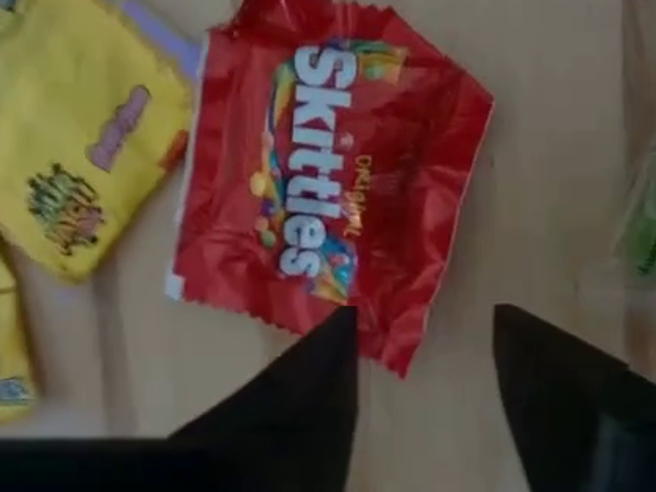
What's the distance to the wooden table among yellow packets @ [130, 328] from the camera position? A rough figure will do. Roughly 16 cm
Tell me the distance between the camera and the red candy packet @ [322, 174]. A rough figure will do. Roughly 12 cm
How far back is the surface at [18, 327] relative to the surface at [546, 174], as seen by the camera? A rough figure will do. Roughly 4 cm
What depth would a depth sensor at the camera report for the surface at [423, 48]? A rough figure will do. Roughly 11 cm
